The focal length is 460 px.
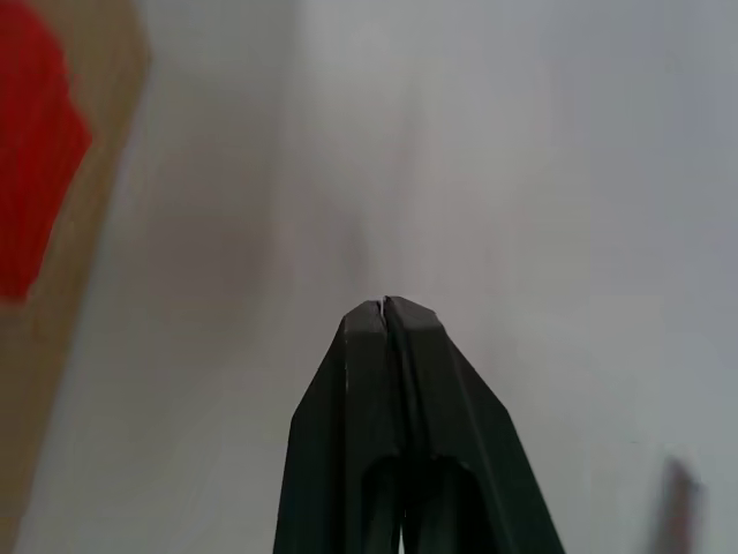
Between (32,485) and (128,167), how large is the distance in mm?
82

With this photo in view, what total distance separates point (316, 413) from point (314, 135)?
95 mm

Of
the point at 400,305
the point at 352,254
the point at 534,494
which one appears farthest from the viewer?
the point at 352,254

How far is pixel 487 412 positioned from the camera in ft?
0.211

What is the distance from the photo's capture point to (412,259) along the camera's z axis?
0.419ft

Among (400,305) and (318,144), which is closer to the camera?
(400,305)

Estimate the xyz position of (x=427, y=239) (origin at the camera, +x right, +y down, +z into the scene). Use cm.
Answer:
(1.9, -1.0, 12.9)

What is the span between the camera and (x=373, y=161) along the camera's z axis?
0.439ft

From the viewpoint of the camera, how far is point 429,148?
0.137 meters

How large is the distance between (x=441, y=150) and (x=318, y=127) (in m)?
0.037

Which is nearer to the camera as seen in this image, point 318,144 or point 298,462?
point 298,462

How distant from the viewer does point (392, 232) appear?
129 mm

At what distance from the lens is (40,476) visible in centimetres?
10.0

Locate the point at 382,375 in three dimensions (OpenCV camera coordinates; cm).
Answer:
(0.3, 1.5, 6.7)

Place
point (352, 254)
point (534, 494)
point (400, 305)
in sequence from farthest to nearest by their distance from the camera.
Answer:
point (352, 254) → point (400, 305) → point (534, 494)

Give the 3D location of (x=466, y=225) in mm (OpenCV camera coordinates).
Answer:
(30, -14, 131)

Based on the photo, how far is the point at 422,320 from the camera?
7.6 cm

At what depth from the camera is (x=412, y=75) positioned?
0.477ft

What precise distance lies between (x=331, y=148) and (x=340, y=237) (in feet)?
0.091

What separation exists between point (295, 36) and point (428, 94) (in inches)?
1.85

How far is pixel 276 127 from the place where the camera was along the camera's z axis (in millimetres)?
137

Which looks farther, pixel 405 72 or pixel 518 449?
pixel 405 72

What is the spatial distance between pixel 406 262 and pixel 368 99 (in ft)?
0.175
